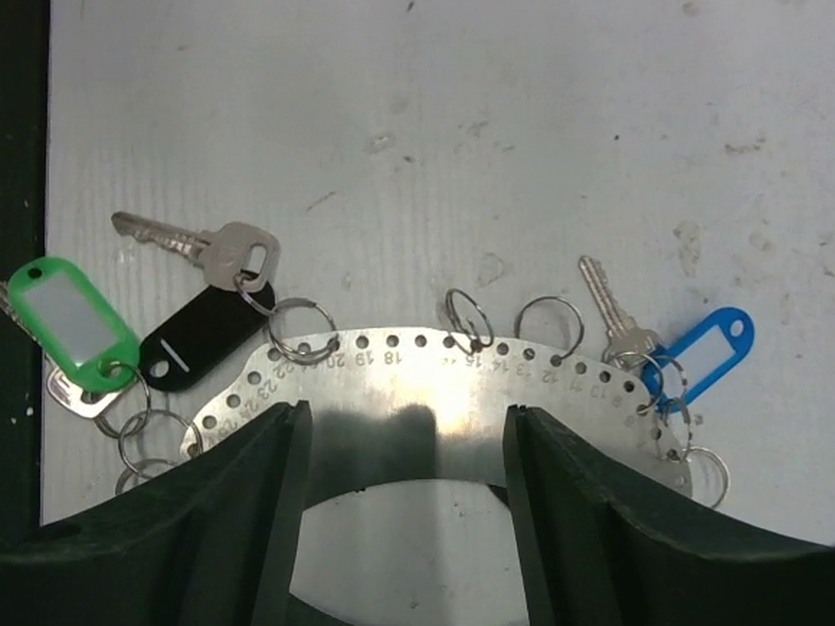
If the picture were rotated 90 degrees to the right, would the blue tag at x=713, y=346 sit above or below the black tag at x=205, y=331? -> Below.
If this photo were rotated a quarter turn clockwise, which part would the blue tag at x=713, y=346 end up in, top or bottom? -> Bottom.
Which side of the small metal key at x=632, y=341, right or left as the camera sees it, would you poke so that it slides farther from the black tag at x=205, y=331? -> Left.
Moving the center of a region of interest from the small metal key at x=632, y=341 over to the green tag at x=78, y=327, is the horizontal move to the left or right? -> Left.
